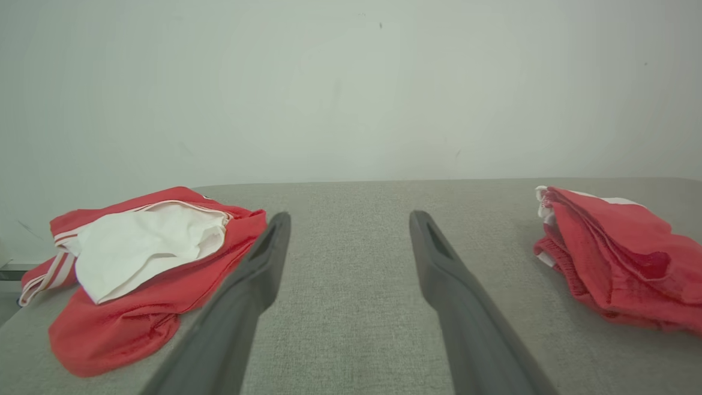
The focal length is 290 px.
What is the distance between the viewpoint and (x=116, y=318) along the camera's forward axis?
204 millimetres

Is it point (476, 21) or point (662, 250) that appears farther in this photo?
point (476, 21)

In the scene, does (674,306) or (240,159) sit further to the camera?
(240,159)

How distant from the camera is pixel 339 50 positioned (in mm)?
555

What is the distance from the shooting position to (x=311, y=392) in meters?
0.19

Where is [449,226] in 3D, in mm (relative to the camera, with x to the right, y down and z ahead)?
(115, 34, 343)

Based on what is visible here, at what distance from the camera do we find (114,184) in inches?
24.65

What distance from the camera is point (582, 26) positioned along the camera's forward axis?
1.846 ft

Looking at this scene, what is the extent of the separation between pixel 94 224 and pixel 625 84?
3.018 ft

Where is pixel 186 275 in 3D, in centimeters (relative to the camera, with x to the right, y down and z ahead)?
(-14.0, 6.7, 24.4)

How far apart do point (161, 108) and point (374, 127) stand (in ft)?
1.39

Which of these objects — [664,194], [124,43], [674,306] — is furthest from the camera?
[124,43]

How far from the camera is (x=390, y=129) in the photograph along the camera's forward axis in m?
0.62

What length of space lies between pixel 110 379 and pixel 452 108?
643mm

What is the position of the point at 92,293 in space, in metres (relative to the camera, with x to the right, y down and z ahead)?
(-0.202, 0.075, 0.216)

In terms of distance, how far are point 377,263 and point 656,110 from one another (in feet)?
2.56

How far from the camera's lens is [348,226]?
344mm

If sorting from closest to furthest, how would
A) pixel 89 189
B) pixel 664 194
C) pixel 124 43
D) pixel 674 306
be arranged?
1. pixel 674 306
2. pixel 664 194
3. pixel 124 43
4. pixel 89 189

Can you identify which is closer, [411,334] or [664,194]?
[411,334]

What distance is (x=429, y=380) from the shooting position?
19.1cm

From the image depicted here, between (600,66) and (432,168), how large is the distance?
0.39m

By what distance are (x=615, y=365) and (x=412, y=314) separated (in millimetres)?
148

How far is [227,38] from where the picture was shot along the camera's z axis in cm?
53.6
